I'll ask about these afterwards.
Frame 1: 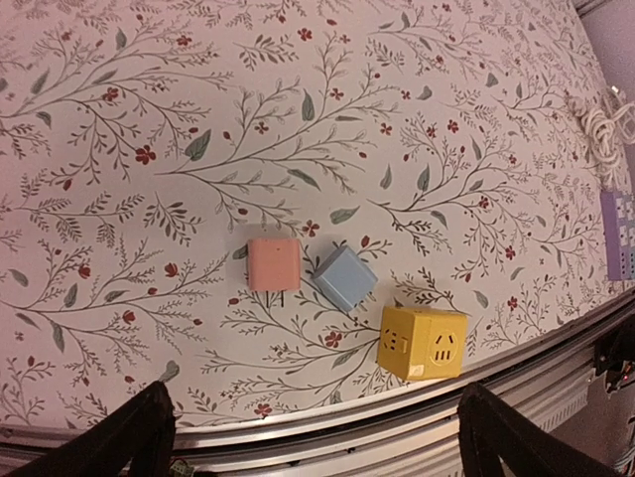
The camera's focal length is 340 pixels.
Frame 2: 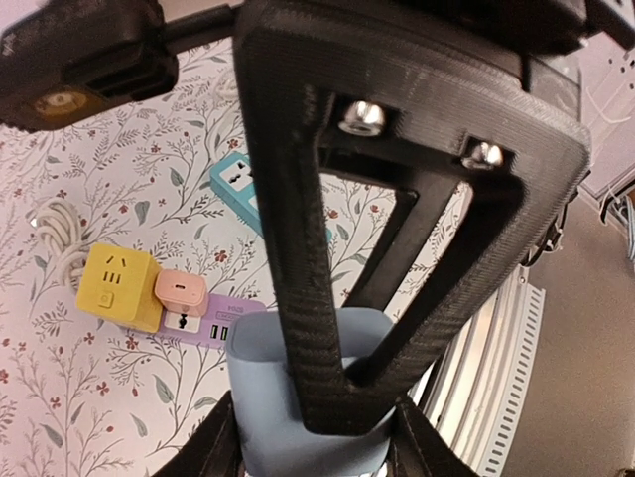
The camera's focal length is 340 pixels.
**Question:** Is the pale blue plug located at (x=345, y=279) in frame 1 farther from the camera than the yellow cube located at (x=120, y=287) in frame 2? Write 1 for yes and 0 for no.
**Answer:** 1

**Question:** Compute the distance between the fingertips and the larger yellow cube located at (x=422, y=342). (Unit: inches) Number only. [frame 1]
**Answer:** 7.6

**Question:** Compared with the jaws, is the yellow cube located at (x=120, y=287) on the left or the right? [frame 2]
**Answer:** left

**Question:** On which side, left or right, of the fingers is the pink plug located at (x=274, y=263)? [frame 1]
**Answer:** left

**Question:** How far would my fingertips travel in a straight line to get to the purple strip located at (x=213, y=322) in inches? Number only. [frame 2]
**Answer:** 9.0

